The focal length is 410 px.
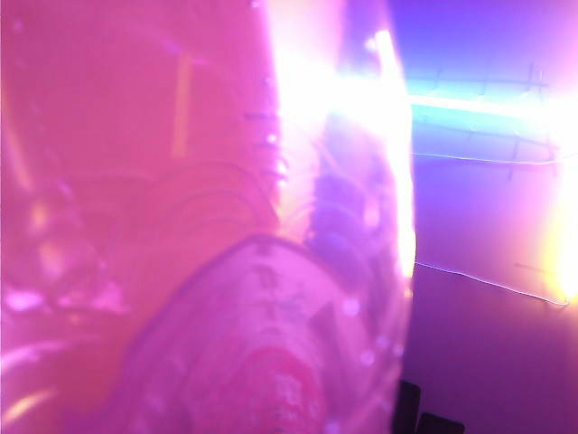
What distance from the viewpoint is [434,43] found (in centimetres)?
152.6

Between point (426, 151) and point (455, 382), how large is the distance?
3.010 ft

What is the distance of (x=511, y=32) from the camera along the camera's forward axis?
144.3 centimetres

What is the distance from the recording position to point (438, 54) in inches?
60.09

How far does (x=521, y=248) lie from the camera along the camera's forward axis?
4.972 feet

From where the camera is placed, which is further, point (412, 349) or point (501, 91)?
point (412, 349)

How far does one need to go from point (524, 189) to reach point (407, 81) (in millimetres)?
581

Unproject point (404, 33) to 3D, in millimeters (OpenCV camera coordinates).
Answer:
(415, -686, 1558)

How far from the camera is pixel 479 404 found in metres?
1.62

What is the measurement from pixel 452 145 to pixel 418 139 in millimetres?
123

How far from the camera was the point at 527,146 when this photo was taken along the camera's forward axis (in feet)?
4.83

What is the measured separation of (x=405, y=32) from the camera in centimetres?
155.5

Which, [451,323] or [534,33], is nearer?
[534,33]

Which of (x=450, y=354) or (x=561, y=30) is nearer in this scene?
(x=561, y=30)

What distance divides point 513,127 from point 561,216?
356mm

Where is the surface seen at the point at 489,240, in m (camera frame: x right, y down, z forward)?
(0.731, 0.091, 1.548)

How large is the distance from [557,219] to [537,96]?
17.27 inches

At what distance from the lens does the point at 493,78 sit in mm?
1479

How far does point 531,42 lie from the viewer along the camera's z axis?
56.21 inches

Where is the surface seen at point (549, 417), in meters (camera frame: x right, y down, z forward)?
(0.957, 0.755, 1.537)

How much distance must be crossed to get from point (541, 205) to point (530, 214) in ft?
0.15
